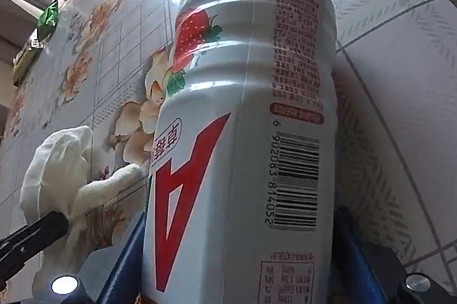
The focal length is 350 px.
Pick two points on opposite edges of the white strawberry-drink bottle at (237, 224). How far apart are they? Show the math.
Physical size ≈ 5.1 cm
Edges: (146, 218), (332, 231)
Size in pixels = √((332 − 146)² + (231 − 218)²) = 186 px
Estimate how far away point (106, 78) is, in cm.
29.1
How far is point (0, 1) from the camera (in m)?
1.019
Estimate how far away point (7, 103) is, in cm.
114.2
